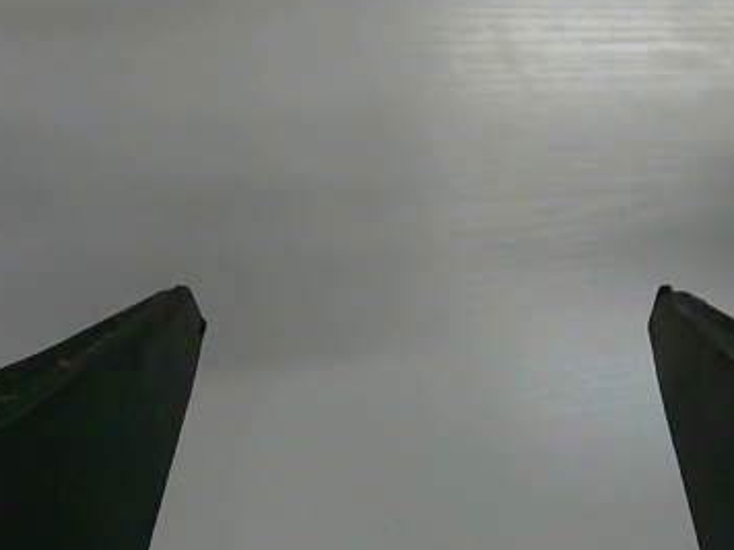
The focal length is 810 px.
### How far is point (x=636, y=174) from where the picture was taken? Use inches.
11.9

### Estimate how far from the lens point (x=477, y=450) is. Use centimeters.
33.2

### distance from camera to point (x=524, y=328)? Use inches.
12.5

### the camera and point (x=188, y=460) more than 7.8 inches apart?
yes

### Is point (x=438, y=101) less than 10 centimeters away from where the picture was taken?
no

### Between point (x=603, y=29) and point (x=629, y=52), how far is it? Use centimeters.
1.4

